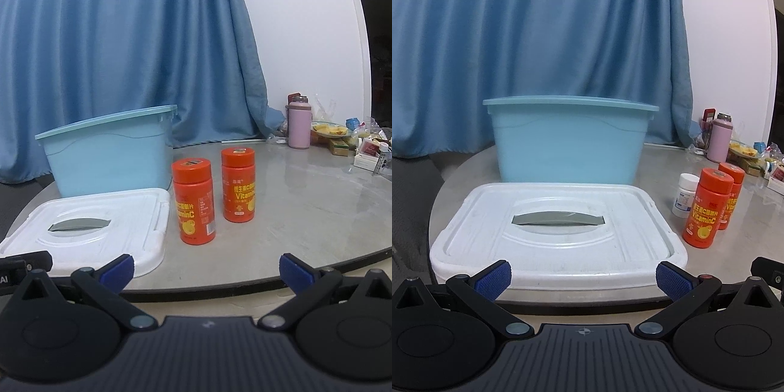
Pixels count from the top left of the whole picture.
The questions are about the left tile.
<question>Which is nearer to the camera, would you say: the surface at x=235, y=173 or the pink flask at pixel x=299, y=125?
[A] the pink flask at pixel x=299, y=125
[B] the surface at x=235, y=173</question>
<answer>B</answer>
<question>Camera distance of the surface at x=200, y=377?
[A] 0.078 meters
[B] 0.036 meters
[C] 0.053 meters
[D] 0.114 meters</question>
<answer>B</answer>
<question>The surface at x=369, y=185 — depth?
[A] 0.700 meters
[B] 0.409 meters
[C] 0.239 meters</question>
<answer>B</answer>
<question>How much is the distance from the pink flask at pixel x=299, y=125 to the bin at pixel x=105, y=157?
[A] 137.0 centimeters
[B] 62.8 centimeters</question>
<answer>B</answer>
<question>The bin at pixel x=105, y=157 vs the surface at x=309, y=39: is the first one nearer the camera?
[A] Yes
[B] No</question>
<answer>A</answer>
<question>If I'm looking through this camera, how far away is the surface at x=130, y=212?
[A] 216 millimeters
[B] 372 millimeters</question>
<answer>B</answer>
